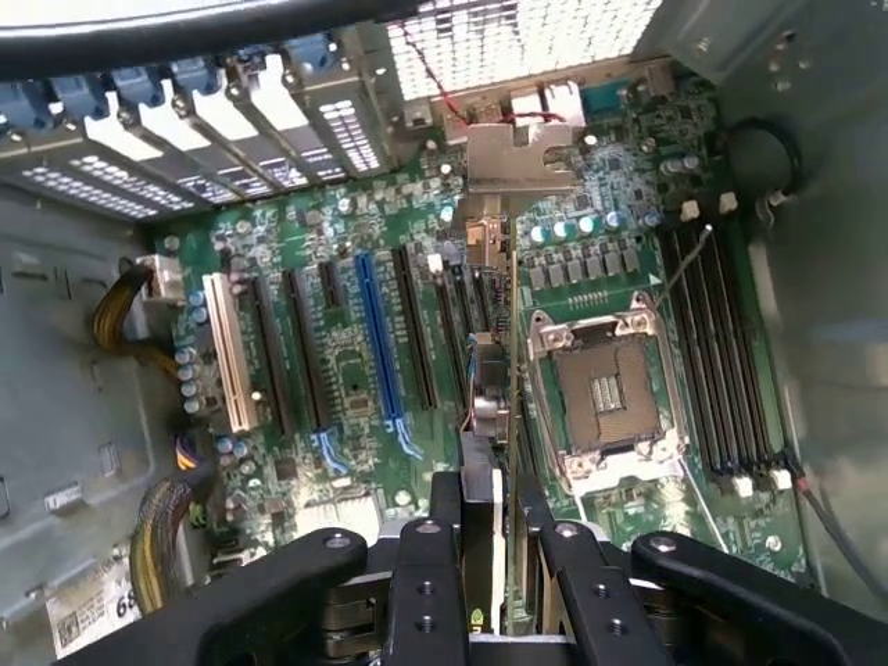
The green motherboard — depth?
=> 0.304 m.
